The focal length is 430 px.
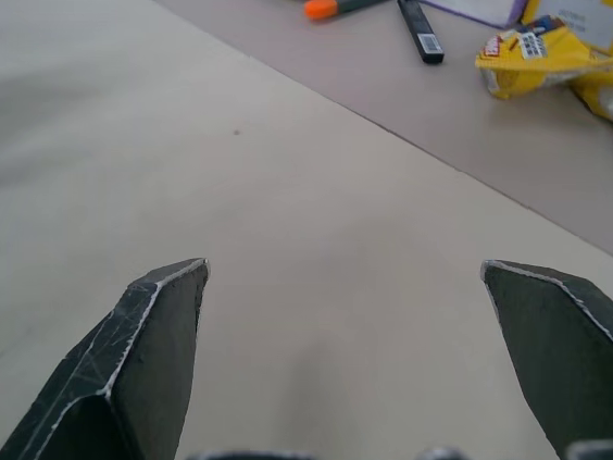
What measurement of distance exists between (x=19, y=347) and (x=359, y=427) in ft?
0.401

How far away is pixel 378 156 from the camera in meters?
0.235

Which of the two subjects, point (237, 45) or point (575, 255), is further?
point (237, 45)

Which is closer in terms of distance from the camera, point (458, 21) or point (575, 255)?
point (575, 255)

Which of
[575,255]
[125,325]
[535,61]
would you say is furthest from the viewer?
[535,61]

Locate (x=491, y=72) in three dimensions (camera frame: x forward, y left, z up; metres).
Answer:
(0.266, -0.119, 0.101)

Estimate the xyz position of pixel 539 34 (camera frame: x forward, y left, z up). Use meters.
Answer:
(0.238, -0.135, 0.113)

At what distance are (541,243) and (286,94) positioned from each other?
173mm

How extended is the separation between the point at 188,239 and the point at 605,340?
0.521 feet

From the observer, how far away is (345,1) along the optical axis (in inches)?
13.77

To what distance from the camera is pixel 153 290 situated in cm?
7.6

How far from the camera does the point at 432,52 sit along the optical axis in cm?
30.2

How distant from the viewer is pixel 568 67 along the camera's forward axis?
22.8 cm

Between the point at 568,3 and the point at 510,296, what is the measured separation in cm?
31.5

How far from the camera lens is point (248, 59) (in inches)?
11.96

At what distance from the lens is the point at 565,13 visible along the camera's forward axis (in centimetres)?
30.7

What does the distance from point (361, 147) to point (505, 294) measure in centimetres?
15.8

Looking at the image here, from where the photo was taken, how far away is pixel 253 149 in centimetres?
23.4

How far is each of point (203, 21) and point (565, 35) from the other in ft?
0.865

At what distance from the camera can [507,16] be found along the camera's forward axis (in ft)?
1.101

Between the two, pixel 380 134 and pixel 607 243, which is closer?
pixel 607 243

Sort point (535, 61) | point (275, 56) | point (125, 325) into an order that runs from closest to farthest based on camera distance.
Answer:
1. point (125, 325)
2. point (535, 61)
3. point (275, 56)

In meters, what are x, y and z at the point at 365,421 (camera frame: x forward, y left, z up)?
(0.138, -0.019, -0.062)
